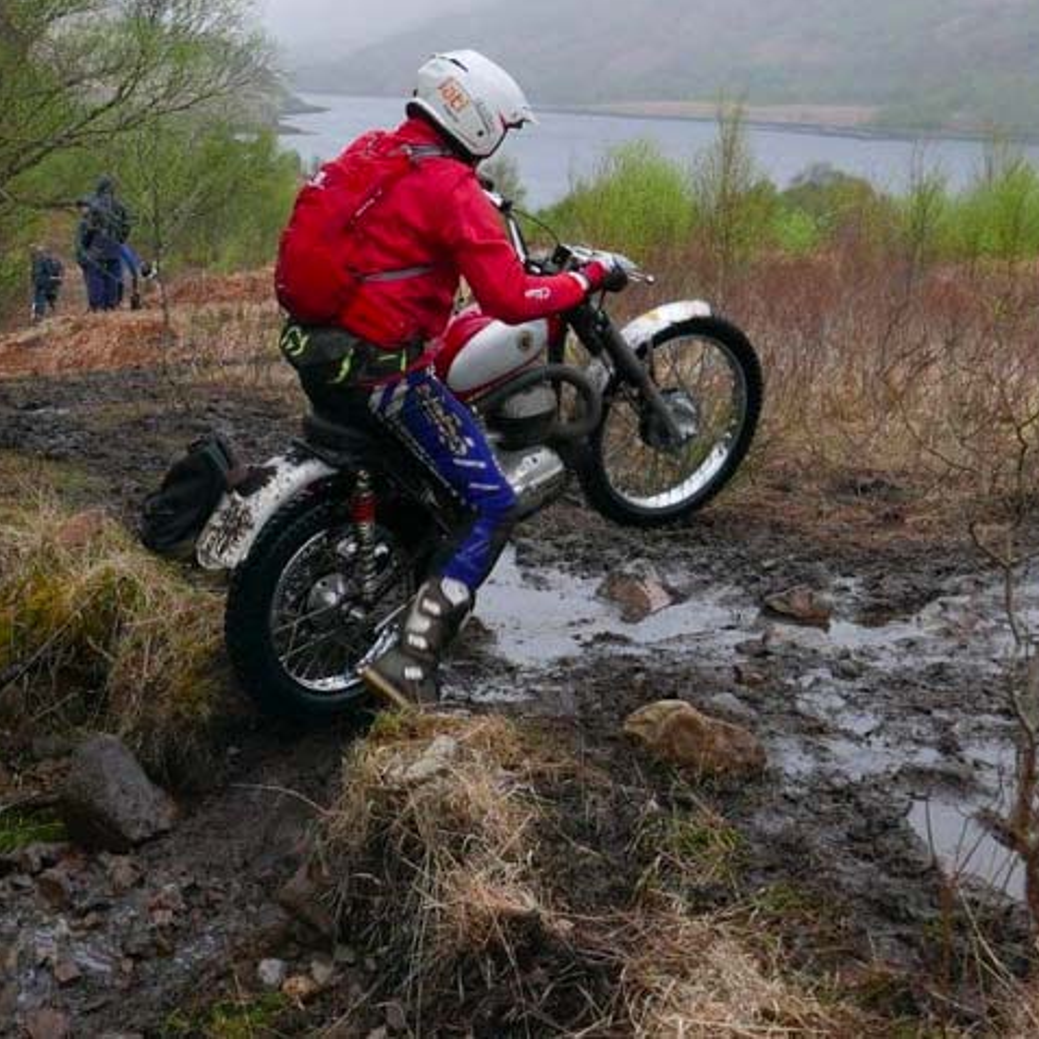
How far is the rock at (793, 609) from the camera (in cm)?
580.5
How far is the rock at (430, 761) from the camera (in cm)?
409.0
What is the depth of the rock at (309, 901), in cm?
398.0
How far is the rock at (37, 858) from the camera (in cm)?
448.8
